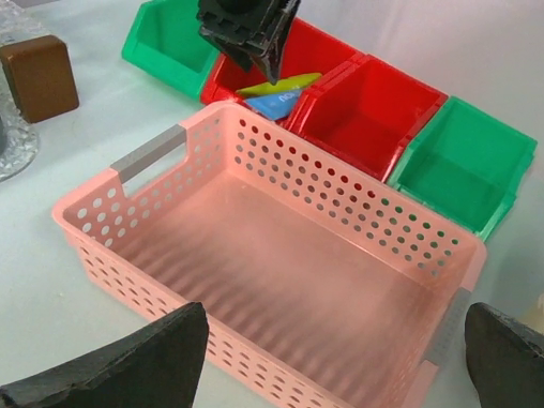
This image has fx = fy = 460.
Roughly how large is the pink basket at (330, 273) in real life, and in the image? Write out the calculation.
True size: about 29.5 cm
Edges: (107, 169), (440, 360)
Size in pixels = sqrt((440 - 107)^2 + (360 - 169)^2) = 384 px
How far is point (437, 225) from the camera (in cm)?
42.2
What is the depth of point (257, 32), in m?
0.431
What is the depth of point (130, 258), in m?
0.410
